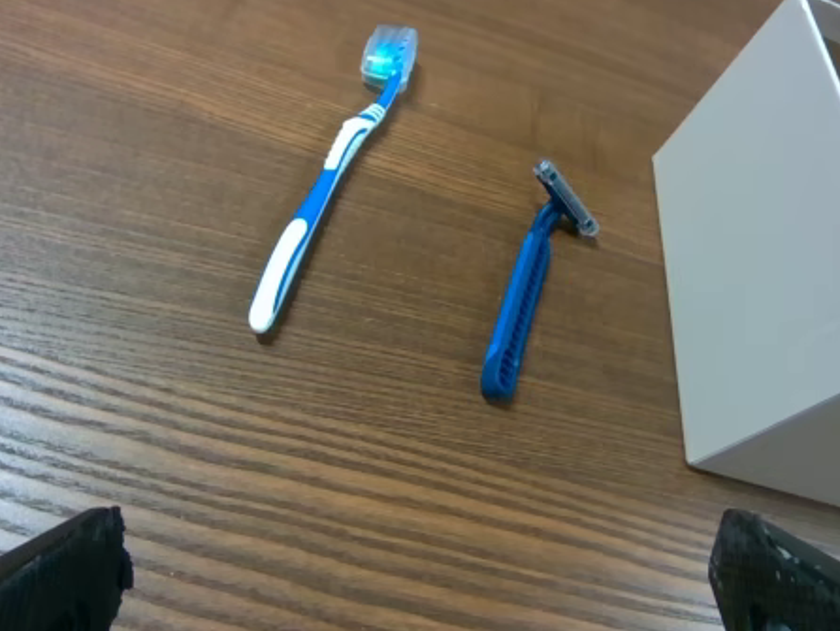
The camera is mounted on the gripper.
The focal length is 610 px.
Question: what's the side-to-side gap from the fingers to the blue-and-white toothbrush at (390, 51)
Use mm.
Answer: 16 millimetres to the left

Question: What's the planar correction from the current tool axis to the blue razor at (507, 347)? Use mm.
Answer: 33 millimetres to the right, 38 millimetres down

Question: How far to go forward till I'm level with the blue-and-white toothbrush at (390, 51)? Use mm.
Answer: 258 millimetres

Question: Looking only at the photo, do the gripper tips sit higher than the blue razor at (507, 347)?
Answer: no

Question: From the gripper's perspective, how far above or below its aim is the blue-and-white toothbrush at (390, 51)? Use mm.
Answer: 60 millimetres up

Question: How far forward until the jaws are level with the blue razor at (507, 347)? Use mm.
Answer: 133 millimetres

